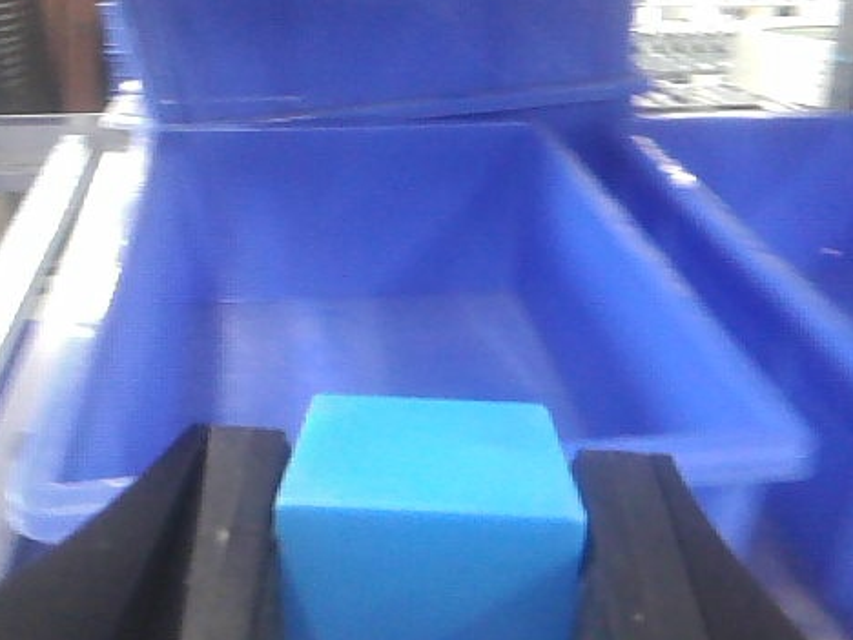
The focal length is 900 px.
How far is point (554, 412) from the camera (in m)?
0.688
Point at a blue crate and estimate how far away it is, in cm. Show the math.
Location: (339, 13)
Edge pixels: (126, 18), (629, 18)
Size in the image = 629 - 126 = 503 px
True size ≈ 44.0 cm
Depth = focal length · true size / size in the image = 900 · 44.0 / 503 = 78.7 cm
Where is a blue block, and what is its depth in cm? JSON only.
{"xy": [432, 515], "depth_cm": 10.0}
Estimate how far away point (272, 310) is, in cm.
83.7
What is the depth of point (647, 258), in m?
0.578
